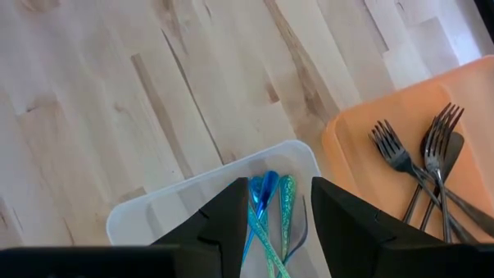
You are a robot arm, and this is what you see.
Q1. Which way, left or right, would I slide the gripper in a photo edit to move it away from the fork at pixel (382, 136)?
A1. Left

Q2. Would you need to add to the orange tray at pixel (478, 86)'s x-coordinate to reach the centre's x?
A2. No

